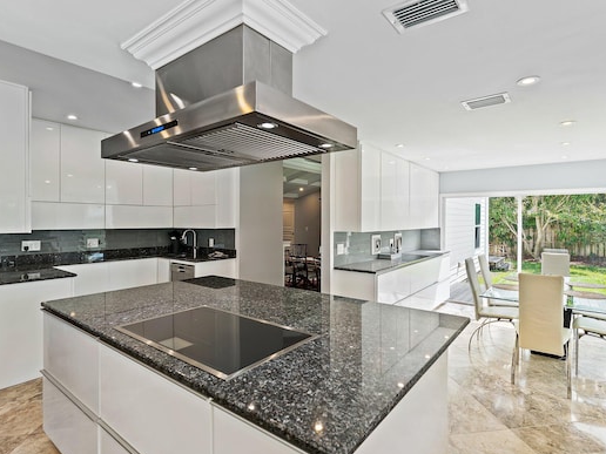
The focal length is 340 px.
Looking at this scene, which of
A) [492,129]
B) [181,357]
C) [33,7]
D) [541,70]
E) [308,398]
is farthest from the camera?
[492,129]

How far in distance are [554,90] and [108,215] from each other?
4.82m

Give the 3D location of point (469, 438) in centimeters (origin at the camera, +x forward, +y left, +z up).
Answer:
(218, -110, -140)

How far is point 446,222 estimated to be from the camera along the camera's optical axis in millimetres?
6227

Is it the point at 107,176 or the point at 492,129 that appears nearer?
the point at 492,129

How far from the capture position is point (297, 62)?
2007 mm

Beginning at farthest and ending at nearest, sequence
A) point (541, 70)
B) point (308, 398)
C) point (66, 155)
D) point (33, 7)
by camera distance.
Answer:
point (66, 155)
point (541, 70)
point (33, 7)
point (308, 398)

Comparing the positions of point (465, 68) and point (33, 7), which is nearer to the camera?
point (33, 7)

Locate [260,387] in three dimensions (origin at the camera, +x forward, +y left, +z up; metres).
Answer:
(1.06, 0.13, -0.49)

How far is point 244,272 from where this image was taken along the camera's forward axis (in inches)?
182

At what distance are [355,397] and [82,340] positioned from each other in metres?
1.47

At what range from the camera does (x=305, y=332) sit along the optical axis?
1570 mm

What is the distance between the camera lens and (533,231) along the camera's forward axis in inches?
213

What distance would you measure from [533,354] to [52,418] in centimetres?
425

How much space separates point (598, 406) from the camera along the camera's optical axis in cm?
250

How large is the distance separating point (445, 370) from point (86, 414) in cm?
177

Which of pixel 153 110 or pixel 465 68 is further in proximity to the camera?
pixel 153 110

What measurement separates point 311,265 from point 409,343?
222 inches

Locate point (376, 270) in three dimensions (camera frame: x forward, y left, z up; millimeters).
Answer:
(3665, -814, -475)

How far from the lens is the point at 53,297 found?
10.5ft

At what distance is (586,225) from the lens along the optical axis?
4918 mm

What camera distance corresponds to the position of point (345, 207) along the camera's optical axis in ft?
13.1

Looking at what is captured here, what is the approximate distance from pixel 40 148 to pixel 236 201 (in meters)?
2.13
